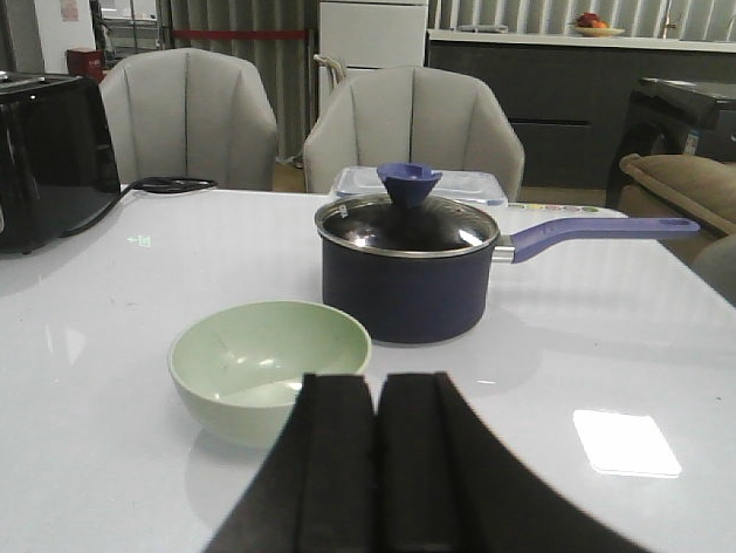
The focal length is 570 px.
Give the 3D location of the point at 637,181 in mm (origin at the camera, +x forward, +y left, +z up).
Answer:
(1592, -739, 262)

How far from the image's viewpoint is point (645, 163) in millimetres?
1590

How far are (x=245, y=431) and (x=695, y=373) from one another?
380 millimetres

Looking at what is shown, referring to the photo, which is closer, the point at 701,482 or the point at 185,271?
the point at 701,482

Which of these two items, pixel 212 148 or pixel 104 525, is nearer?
pixel 104 525

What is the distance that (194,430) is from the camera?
404mm

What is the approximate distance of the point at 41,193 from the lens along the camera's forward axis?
2.121 ft

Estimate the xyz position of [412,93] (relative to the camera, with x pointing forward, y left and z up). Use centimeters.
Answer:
(133.9, -10.4, 42.8)

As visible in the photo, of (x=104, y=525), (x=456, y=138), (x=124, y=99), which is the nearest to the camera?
(x=104, y=525)

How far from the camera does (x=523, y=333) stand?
0.54 metres

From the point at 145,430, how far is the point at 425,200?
1.018ft

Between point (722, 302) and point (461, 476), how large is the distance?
2.135ft

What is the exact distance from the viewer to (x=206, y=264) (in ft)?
2.14

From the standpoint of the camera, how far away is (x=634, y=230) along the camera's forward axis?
20.62 inches

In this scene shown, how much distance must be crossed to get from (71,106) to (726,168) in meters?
1.41

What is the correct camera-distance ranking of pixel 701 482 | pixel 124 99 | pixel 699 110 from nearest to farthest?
pixel 701 482
pixel 124 99
pixel 699 110

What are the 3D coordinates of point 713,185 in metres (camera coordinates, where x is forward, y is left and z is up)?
(1.329, -0.789, 0.208)

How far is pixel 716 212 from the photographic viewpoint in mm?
1263

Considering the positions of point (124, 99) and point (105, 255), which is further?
point (124, 99)

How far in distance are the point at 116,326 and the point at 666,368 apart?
485 mm

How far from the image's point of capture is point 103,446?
0.39m

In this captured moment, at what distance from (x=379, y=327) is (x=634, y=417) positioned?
0.21 m

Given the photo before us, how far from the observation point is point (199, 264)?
0.65 metres
